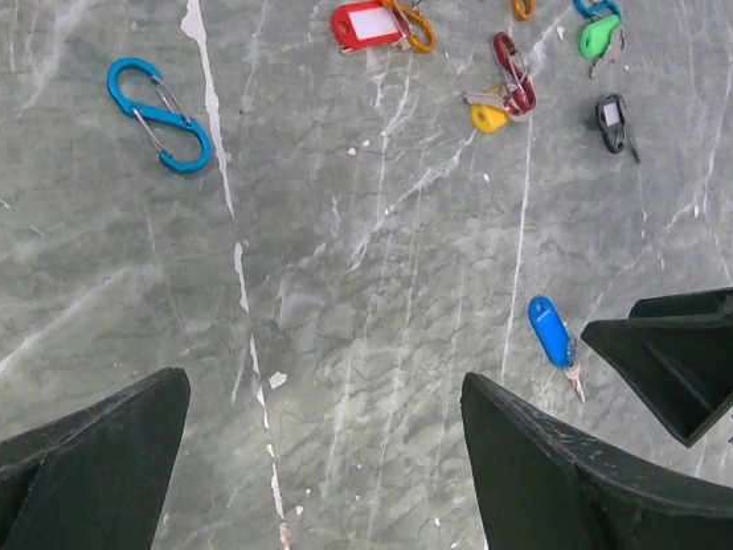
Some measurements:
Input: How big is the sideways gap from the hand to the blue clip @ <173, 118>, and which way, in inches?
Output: Left: 2.9in.
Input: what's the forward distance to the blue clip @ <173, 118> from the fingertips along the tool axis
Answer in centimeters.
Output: 12.1cm.
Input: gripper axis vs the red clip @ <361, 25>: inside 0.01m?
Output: No.
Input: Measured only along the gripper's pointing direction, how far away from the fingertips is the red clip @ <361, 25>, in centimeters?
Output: 20.9cm.
